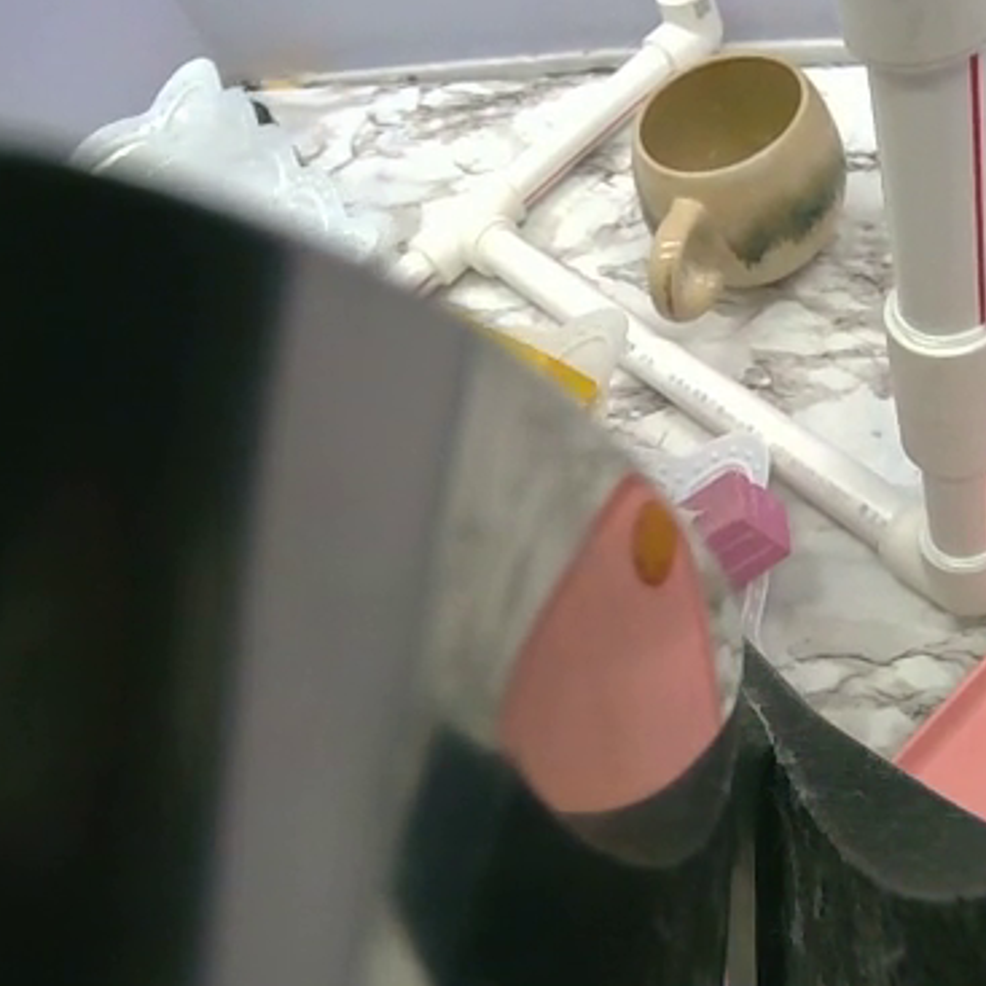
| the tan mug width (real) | 9.7 centimetres |
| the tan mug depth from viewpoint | 52.5 centimetres |
